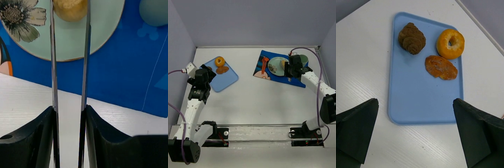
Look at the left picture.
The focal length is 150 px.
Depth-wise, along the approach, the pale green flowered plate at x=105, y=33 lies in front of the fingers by 12.8 centimeters.
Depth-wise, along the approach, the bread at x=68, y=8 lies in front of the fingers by 12.1 centimeters.
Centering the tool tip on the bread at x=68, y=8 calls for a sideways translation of 0.3 centimeters to the left.
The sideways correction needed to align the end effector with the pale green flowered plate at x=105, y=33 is 5.1 centimeters to the right.
